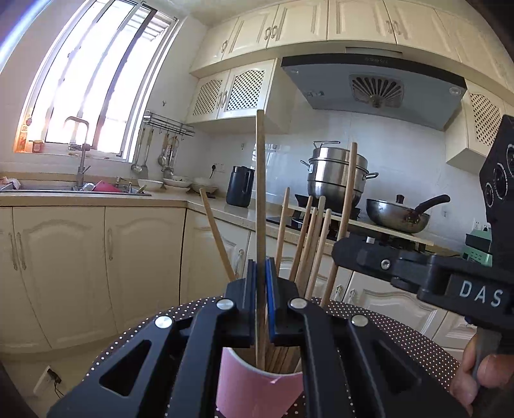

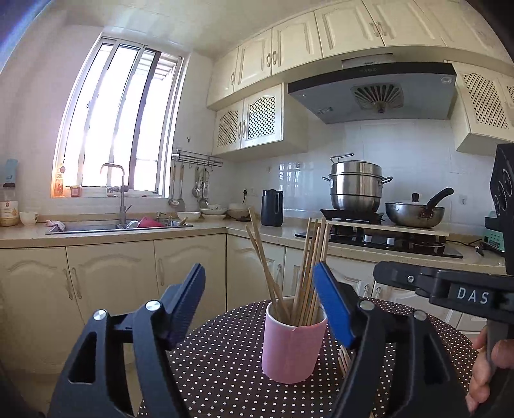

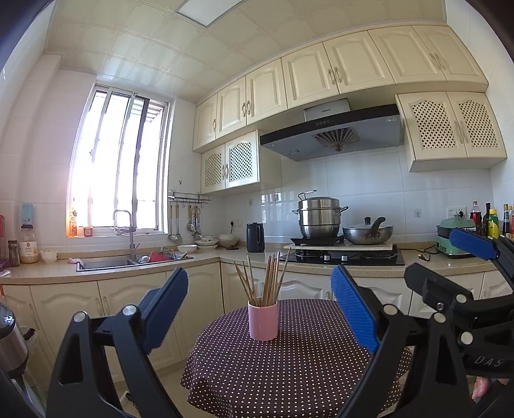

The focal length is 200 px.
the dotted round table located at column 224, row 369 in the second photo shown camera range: 21.9 cm
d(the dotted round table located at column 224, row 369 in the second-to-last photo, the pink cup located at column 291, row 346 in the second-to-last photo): 11.7 cm
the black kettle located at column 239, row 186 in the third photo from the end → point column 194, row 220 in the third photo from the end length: 32.8 cm
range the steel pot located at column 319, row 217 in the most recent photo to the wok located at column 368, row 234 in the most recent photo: 31.5 cm
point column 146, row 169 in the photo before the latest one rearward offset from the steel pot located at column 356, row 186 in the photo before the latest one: 51.6 cm
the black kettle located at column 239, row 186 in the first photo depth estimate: 109.9 cm
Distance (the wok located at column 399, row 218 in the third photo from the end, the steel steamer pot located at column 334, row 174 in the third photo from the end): 32.3 cm
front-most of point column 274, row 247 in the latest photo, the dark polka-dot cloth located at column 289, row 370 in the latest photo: the dark polka-dot cloth located at column 289, row 370 in the latest photo
